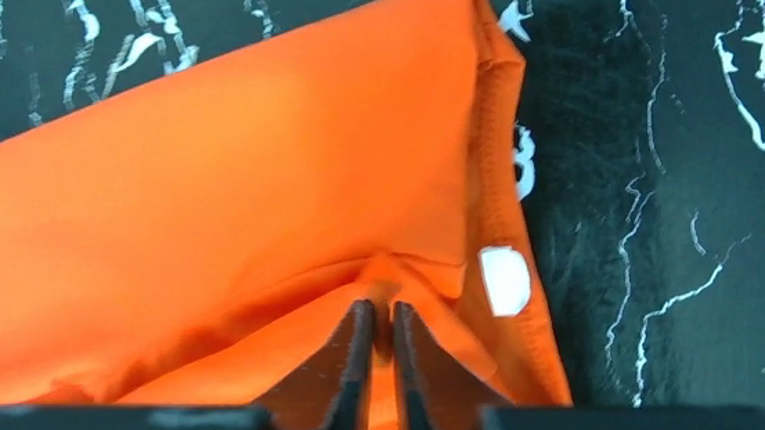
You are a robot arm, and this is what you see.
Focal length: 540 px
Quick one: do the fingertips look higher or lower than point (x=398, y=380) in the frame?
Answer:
higher
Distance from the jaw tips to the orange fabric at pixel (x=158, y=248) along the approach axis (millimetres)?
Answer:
65 mm
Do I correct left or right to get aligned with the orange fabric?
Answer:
left
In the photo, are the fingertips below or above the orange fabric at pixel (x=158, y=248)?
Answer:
below
